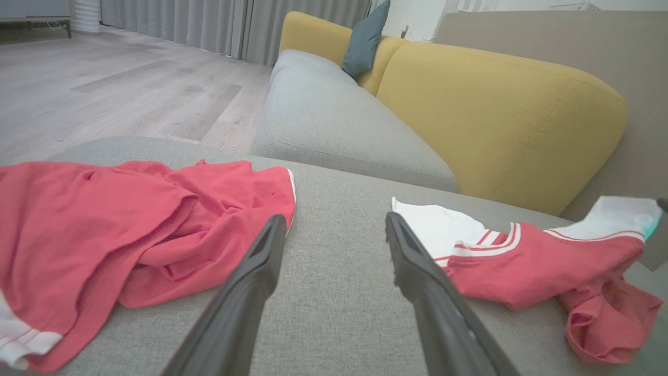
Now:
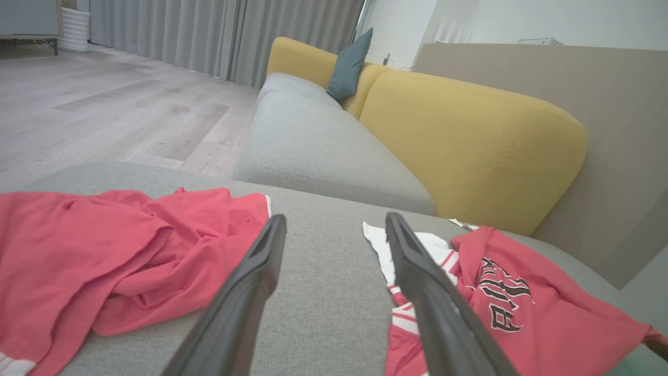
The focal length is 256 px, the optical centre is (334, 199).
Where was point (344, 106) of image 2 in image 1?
[360, 83]
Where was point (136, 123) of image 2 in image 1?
[151, 104]
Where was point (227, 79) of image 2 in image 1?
[239, 58]
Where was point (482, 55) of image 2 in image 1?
[510, 23]
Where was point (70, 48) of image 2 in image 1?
[82, 30]
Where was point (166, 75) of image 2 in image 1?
[178, 56]
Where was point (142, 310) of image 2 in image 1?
[169, 282]
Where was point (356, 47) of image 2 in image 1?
[372, 19]
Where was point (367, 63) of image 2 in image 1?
[384, 37]
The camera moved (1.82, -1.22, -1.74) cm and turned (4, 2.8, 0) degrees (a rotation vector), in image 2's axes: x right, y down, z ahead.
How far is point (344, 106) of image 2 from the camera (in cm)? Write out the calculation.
Match in image 1: (360, 83)
Lens distortion: small
With the camera's turn undone = (360, 83) rotated by (-4, -2.8, 0) degrees = (347, 104)
Disparity in x = 347 - 344 = 3 px, too small to triangulate
Depth ≈ 188.0 cm
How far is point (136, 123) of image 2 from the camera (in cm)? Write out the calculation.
Match in image 1: (151, 104)
Lens distortion: small
With the camera's turn undone = (151, 104) rotated by (-4, -2.8, 0) degrees = (136, 121)
Disparity in y = 121 - 123 = -2 px, too small to triangulate
Depth ≈ 132.3 cm
